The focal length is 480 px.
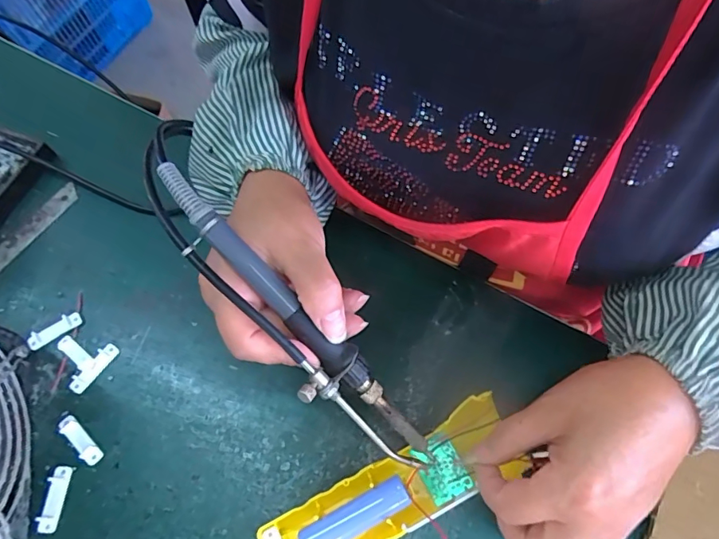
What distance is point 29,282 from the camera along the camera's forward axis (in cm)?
36.8

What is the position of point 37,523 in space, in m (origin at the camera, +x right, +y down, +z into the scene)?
(-0.195, 0.154, 0.297)

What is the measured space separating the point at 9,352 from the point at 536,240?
335 millimetres

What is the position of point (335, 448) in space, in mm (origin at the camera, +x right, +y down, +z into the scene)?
(-15, 116, 308)

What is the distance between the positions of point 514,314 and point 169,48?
1.539 metres

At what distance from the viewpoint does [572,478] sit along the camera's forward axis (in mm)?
211

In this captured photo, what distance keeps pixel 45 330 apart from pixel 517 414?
0.324 meters

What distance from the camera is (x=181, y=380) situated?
1.091 feet

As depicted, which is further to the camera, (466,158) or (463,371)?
(463,371)

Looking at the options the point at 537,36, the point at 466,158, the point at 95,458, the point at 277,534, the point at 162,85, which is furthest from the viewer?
the point at 162,85

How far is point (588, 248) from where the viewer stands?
0.240 m

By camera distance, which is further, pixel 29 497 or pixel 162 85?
pixel 162 85

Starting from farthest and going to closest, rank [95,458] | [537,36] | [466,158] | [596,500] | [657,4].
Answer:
1. [95,458]
2. [466,158]
3. [596,500]
4. [537,36]
5. [657,4]

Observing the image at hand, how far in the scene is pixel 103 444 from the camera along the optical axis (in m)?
0.316

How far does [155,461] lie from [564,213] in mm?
287

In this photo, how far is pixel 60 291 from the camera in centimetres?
36.5

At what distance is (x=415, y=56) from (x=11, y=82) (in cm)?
45.1

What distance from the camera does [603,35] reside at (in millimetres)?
181

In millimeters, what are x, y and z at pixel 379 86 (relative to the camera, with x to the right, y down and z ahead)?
(11, -94, 247)

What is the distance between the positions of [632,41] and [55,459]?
38.7 cm

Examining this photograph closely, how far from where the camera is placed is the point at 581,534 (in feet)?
0.708

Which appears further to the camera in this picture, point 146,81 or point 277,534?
point 146,81

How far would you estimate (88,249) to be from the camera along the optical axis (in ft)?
1.249
